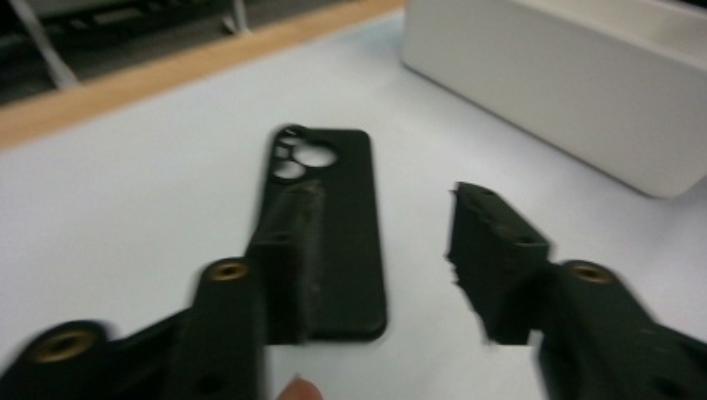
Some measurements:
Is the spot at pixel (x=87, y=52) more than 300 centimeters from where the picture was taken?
no

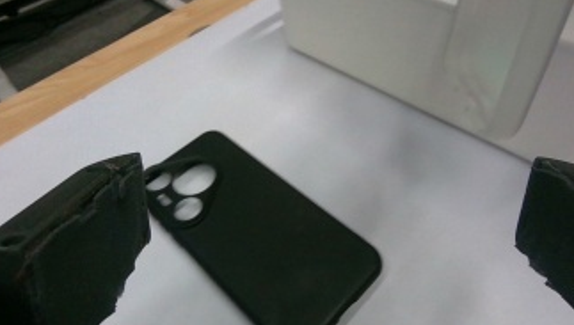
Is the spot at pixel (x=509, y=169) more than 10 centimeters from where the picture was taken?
yes

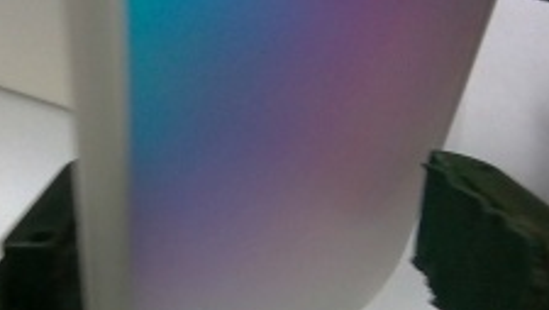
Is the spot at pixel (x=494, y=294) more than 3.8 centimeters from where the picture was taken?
yes

